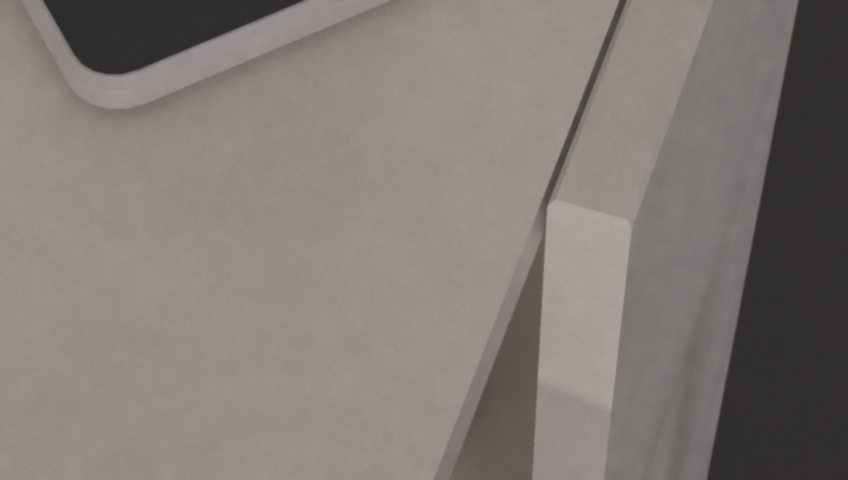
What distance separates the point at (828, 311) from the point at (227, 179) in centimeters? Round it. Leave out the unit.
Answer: 53
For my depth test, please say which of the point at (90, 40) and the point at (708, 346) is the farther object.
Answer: point at (708, 346)
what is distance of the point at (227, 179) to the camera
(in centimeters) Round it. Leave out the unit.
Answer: 37
